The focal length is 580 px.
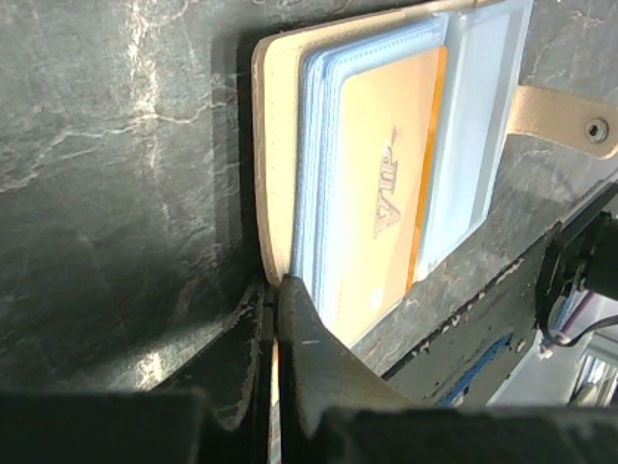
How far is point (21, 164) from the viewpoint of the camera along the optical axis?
3.52 inches

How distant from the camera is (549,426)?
3.4cm

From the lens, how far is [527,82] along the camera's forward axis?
264mm

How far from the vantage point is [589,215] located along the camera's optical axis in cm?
47.1

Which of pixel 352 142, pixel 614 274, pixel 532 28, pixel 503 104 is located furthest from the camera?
pixel 614 274

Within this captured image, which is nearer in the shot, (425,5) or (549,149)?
(425,5)

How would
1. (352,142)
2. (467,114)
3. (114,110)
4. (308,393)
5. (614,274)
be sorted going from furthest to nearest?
(614,274)
(467,114)
(352,142)
(114,110)
(308,393)

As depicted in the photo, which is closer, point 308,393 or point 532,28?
point 308,393

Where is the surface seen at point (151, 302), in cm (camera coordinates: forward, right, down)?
(12.3, -3.4, 1.5)

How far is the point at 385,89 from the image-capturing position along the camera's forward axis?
155 millimetres

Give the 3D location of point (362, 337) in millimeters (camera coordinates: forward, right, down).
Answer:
(218, 20, 39)

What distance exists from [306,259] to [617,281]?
38.5 cm

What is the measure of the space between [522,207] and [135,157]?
0.890 ft

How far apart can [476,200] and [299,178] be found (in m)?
0.12

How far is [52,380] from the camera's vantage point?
0.358 ft

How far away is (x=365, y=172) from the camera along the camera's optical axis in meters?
0.16

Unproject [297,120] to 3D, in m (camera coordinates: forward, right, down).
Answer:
(0.132, -0.003, -0.026)

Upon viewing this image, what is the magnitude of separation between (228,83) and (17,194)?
4.8 centimetres

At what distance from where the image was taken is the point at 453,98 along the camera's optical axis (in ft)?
0.62

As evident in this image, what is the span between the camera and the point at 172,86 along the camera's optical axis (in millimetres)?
107

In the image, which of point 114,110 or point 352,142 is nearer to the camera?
point 114,110

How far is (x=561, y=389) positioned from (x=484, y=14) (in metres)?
0.67
